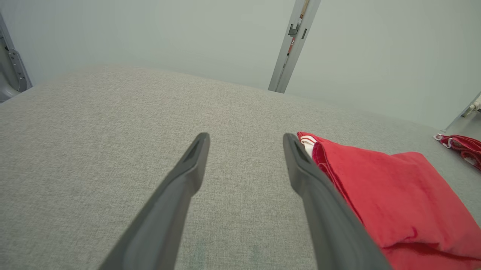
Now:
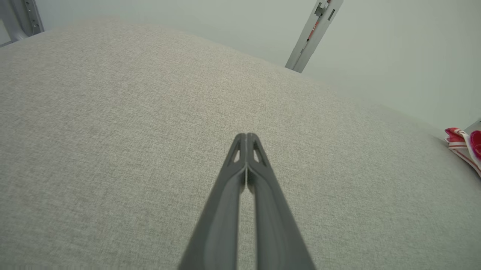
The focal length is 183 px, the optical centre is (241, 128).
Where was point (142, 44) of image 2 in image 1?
[122, 90]
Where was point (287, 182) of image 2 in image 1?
[274, 216]
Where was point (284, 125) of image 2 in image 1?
[268, 153]
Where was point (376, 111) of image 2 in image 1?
[360, 121]
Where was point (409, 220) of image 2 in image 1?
hidden
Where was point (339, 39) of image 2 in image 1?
[316, 54]
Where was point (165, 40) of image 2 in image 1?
[145, 83]
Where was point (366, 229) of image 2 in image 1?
hidden
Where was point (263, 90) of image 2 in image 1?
[245, 120]
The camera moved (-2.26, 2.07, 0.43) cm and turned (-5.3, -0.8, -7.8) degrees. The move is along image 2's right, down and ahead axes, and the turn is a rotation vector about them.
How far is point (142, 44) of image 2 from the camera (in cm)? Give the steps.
Match in image 1: (122, 90)
Lens distortion: small
Without the rotation = (122, 90) rotated by (5.3, 0.8, 7.8) degrees = (130, 56)
Parallax in x = 130 - 142 = -12 px
Pixels from centre = 130 - 241 = -111 px
Depth = (focal length × move right - pixels from centre × move ahead) / parallax = (183 × (-2.26) - (-111) × 0.43) / (-12) = (-413.58 - (-47.73)) / (-12) = -365.85 / (-12) = 30.5 cm
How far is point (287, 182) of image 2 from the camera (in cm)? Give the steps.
Match in image 1: (274, 216)
Lens distortion: small
Without the rotation = (274, 216) rotated by (5.3, 0.8, 7.8) degrees = (265, 200)
Parallax in x = 265 - 287 = -22 px
Pixels from centre = 265 - 241 = 24 px
Depth = (focal length × move right - pixels from centre × move ahead) / parallax = (183 × (-2.26) - 24 × 0.43) / (-22) = (-413.58 - 10.32) / (-22) = -423.9 / (-22) = 19.3 cm
